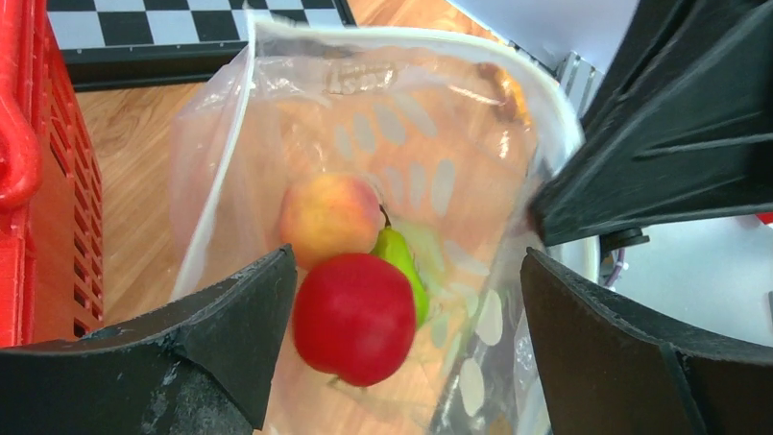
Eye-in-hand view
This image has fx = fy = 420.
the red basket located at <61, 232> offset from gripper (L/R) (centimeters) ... 15.8 to the left
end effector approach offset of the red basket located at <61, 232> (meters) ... 0.028
